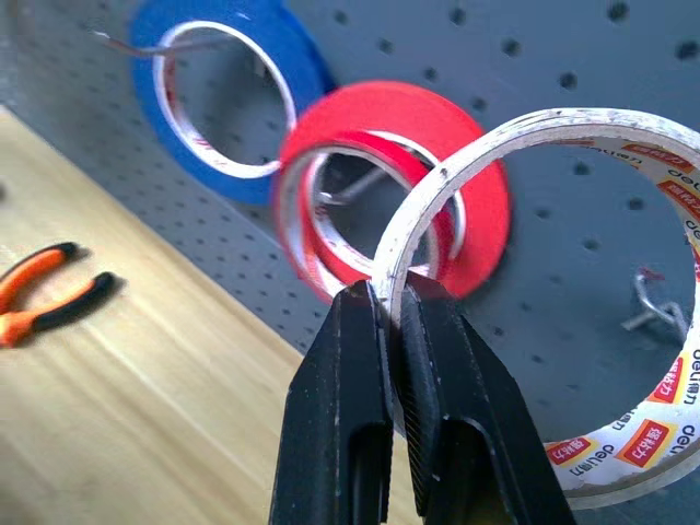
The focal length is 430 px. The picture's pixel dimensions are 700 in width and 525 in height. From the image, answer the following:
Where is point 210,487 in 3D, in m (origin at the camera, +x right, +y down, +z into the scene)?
(-0.091, 0.152, 0.287)

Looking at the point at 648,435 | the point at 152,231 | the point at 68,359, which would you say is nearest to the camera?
the point at 648,435

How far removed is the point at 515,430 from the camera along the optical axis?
60 millimetres

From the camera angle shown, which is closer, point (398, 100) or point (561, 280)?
point (398, 100)

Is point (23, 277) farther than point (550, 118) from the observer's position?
Yes

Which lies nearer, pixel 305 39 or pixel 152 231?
pixel 305 39

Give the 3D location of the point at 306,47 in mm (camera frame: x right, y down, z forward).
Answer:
(-18, -98, 197)

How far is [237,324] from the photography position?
0.367 metres

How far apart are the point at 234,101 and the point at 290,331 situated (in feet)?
0.633

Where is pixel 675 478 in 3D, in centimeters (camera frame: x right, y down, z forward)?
(7.8, 5.2, 10.1)

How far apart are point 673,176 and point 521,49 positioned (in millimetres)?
94

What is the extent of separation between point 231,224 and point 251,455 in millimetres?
171

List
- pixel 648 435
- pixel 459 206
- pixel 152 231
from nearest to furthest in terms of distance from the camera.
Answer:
pixel 648 435 → pixel 459 206 → pixel 152 231

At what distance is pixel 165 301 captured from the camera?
0.361 m

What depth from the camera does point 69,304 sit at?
0.328 m

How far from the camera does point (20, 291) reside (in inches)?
12.99

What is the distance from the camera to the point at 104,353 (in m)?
0.320

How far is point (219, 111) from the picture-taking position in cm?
25.2

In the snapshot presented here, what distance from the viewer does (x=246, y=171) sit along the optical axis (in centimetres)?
25.1

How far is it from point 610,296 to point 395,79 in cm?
14.2

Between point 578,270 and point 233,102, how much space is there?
0.201 m

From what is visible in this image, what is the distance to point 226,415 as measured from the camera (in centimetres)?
31.9

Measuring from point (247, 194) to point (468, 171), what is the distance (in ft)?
0.640
